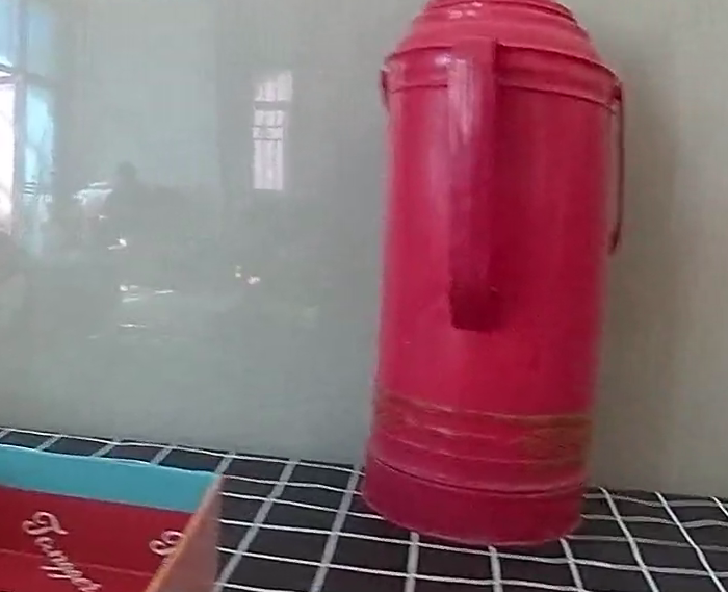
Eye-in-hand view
* **the spot at (x=596, y=305) camera distance:** 45.0 cm
* **nearer to lens (the spot at (x=380, y=522) / the spot at (x=170, y=181)):** the spot at (x=380, y=522)
* **lens-to-spot at (x=543, y=363) distance:** 42.9 cm
* **proximity winner the spot at (x=594, y=101) vs the spot at (x=36, y=17):** the spot at (x=594, y=101)
* **estimated depth of the spot at (x=262, y=243):** 57.6 cm
